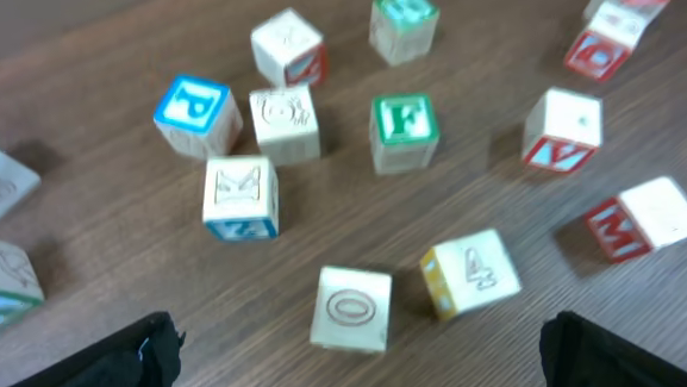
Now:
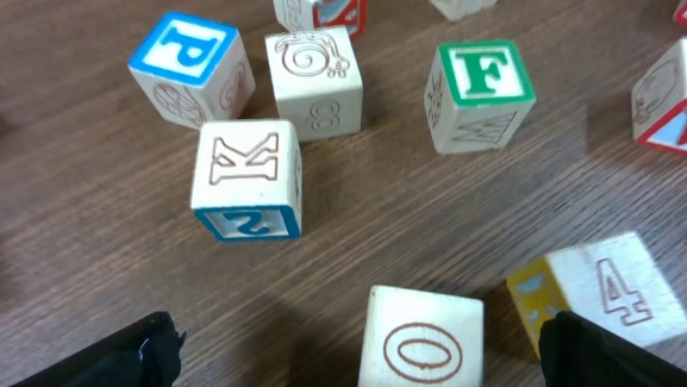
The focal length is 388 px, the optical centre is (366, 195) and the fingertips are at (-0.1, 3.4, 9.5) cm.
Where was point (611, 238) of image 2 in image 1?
[478, 234]
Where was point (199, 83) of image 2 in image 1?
[204, 132]
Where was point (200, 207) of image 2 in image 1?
[209, 220]
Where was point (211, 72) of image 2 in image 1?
[212, 123]
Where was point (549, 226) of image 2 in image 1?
[454, 225]
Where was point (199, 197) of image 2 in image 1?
[208, 212]
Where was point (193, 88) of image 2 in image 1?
[200, 135]
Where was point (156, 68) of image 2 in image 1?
[173, 120]
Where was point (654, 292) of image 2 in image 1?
[500, 267]
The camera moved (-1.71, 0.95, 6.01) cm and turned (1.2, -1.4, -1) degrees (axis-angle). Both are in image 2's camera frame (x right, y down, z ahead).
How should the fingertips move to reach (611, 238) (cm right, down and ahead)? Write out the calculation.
Same point in image 1: (478, 234)
Lens distortion: small
Corrected for the turn = (478, 234) rotated by (-1.2, 1.4, 1) degrees = (488, 245)
Disparity in x = 488 - 611 = -123 px
Pixels from centre = 488 - 366 = 122 px
Depth = (focal length · move right - pixels from centre · move ahead) / disparity = (388 · (-1.71) - 122 · 6.01) / (-123) = (-663.48 - 733.22) / (-123) = -1396.7 / (-123) = 11.4 cm
Right of the camera = (x - centre x) · depth / focal length = (611 - 366) · 11.4 / 388 = 7.2 cm
Down from the camera = (y - centre y) · depth / focal length = (238 - 195) · 11.4 / 388 = 1.3 cm
From the fingertips = (right, down, depth) - fingertips = (7.2, 1.3, 11.4) - (-0.1, 3.4, 9.5) = (7.3, -2.1, 1.9) cm
Between the fingers? no
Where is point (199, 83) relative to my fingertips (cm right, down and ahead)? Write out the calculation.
Same point in image 1: (204, 132)
Lens distortion: small
Corrected for the turn = (204, 132) rotated by (-1.2, 1.4, 1) degrees = (217, 138)
Disparity in y = 138 - 83 = 55 px
Pixels from centre = 138 - 195 = -57 px
Depth = (focal length · move down - pixels from centre · move ahead) / disparity = (388 · 0.95 - (-57) · 6.01) / 55 = (368.6 - (-342.57)) / 55 = 711.17 / 55 = 12.9 cm
Right of the camera = (x - centre x) · depth / focal length = (199 - 366) · 12.9 / 388 = -5.6 cm
Down from the camera = (y - centre y) · depth / focal length = (83 - 195) · 12.9 / 388 = -3.7 cm
From the fingertips = (right, down, depth) - fingertips = (-5.6, -3.7, 12.9) - (-0.1, 3.4, 9.5) = (-5.5, -7.1, 3.4) cm
Between the fingers? no
